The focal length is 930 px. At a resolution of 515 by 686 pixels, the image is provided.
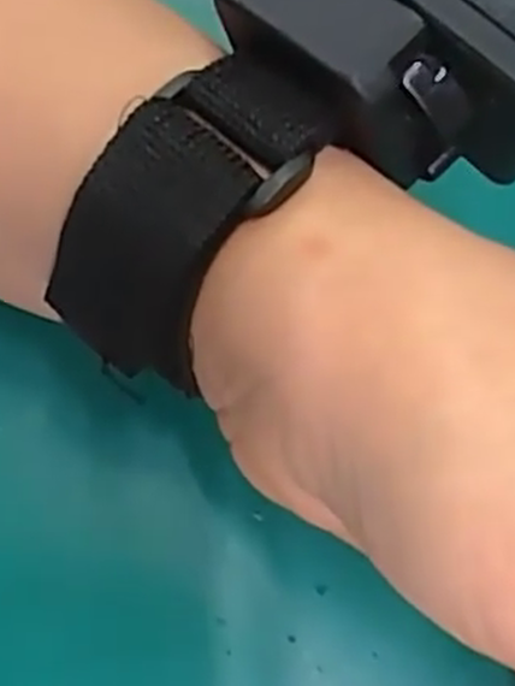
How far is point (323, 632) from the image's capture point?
0.199 metres

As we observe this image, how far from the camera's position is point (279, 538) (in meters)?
0.202

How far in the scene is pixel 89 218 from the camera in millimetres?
143

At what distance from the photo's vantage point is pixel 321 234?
135 mm

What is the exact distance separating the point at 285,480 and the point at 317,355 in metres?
0.028

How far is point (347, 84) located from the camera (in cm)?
13.3

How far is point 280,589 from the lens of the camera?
0.657 feet

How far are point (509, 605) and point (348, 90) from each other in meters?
0.071

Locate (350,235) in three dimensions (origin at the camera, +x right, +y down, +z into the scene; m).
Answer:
(0.013, -0.015, 0.135)

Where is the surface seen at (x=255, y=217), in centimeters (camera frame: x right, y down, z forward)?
(-0.1, -1.9, 13.8)

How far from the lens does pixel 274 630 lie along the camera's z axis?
19.8 cm

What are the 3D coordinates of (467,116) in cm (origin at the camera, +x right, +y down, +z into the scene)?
(3.0, -3.4, 14.1)

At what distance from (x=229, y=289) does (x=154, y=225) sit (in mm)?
15

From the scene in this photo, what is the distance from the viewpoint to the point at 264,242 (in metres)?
0.137

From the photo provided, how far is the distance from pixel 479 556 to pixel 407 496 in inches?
0.44

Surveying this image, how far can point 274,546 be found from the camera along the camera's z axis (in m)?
0.202
